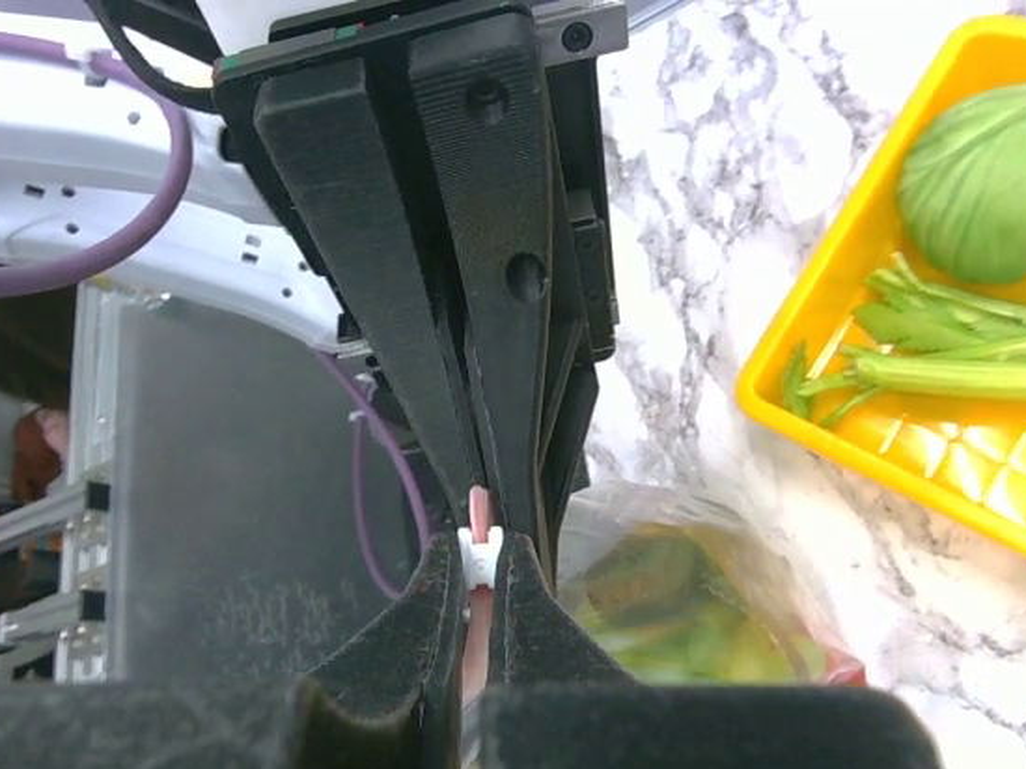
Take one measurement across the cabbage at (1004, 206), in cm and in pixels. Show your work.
Actual span ≈ 9.3 cm
Opposite edges: (1004, 88), (1004, 282)
Apparent span = 282 − 88 = 194 px
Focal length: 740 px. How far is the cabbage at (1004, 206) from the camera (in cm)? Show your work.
Distance = focal length × actual span ÷ apparent span = 740 × 9.3 ÷ 194 = 35.5 cm
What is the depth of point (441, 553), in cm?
13.1
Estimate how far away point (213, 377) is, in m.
0.74
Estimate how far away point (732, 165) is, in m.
0.51
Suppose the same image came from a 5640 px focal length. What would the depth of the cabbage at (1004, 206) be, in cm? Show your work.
Distance = focal length × actual span ÷ apparent span = 5640 × 9.3 ÷ 194 = 270.4 cm
